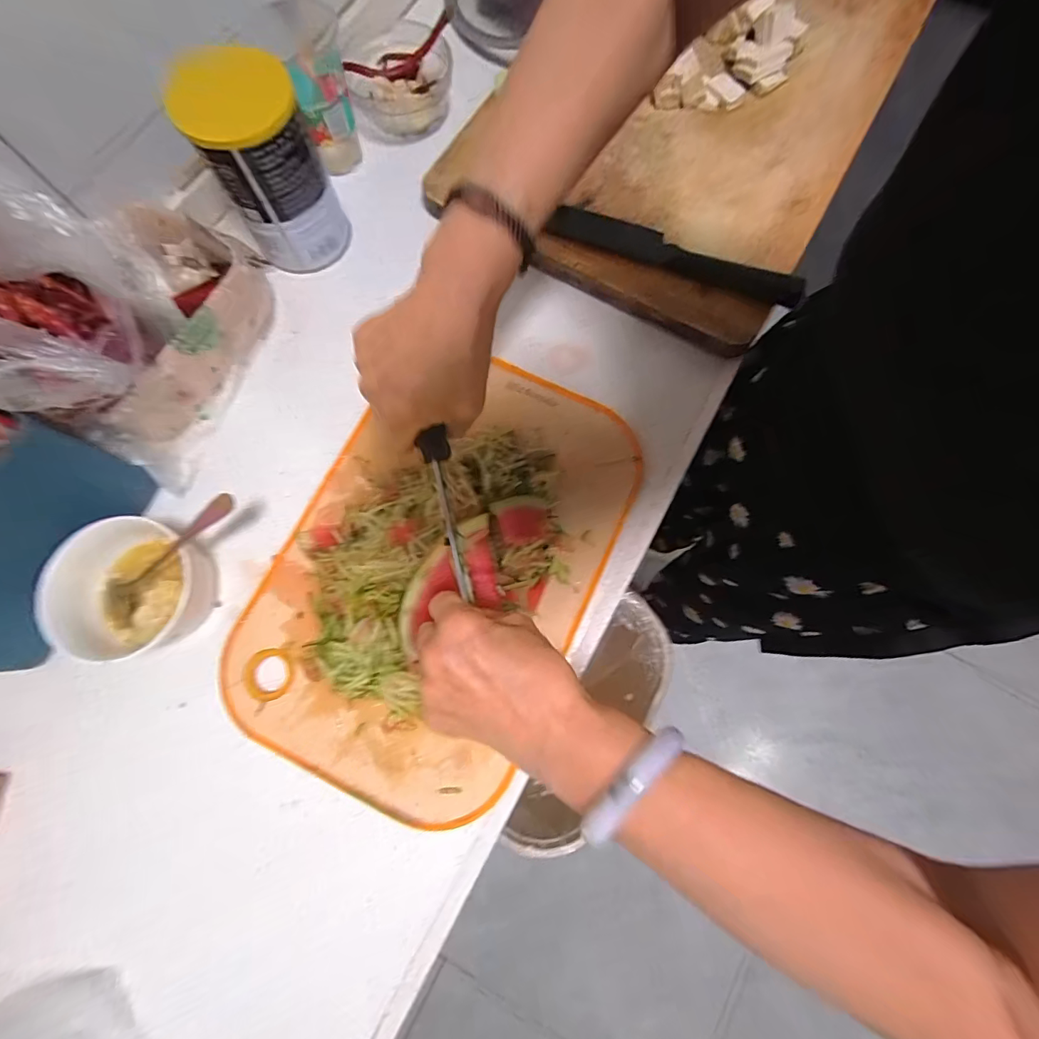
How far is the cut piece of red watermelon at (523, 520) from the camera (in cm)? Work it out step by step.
Edges: (490, 513), (549, 513)
Real size ≈ 5.1 cm
Apparent size = 549 − 490 = 59 px
Focal length ≈ 450 px
Depth = focal length × real size ÷ apparent size = 450 × 5.1 ÷ 59 = 38.9 cm
